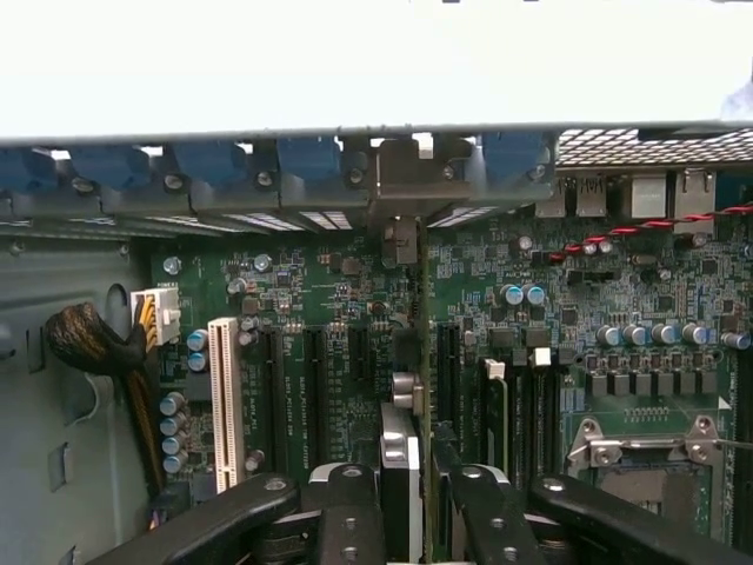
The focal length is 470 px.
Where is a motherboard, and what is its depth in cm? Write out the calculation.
Location: (615, 336)
Endpoints: (160, 358), (736, 378)
Size in pixels = sqrt((736 - 160)^2 + (378 - 358)^2) = 576 px
Physical size: about 27.4 cm
Distance from the camera = focal length * physical size / size in pixels = 470 * 27.4 / 576 = 22.4 cm
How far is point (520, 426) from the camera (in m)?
0.22
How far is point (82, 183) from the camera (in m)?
0.10
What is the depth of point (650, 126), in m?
0.06
